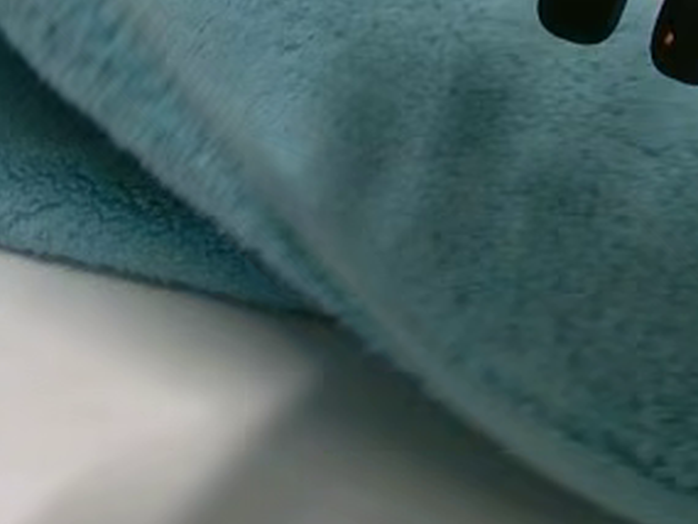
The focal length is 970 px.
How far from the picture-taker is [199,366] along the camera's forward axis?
0.201 metres

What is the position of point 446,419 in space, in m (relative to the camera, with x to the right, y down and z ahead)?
(0.020, 0.032, 0.199)

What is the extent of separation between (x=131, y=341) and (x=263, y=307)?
3.2 centimetres

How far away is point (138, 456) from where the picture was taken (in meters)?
0.176

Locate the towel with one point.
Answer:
[520,231]

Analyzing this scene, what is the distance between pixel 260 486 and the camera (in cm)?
17.5

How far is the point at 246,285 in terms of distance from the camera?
0.221 metres

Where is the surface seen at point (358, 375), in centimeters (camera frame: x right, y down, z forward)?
(0.2, 2.4, 20.6)

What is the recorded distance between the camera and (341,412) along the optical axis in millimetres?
195

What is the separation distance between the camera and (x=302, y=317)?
22.1cm

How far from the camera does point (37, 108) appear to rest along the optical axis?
0.757 ft

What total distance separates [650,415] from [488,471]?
0.033m

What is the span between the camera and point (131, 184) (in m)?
0.228

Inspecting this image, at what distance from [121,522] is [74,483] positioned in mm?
12
